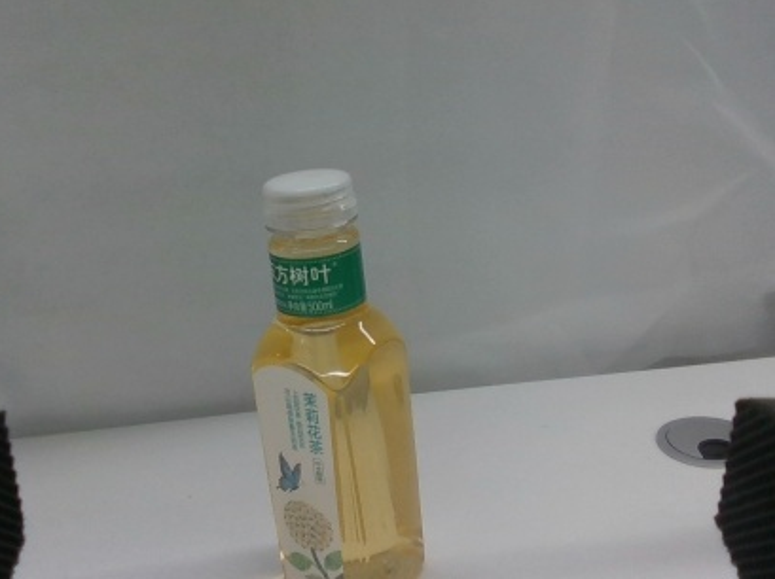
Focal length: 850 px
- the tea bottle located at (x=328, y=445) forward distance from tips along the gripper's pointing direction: 20.9cm.
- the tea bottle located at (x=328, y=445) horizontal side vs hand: Left.
